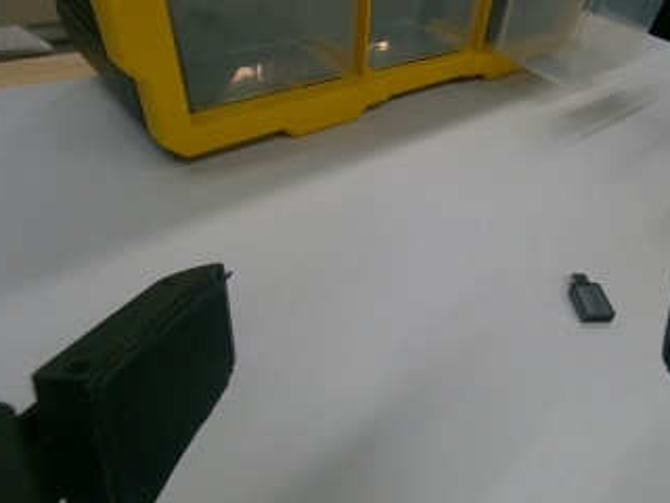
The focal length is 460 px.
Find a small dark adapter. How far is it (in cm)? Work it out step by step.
Location: (589, 302)
Edge pixels: (575, 272), (600, 321)
Span in pixels = sqrt((600 - 575)^2 + (321 - 272)^2) = 55 px
True span: about 2.6 cm
Distance = focal length * true span / span in pixels = 460 * 2.6 / 55 = 21.7 cm
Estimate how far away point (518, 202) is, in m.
0.265
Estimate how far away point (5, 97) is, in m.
0.279
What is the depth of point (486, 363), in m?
0.180
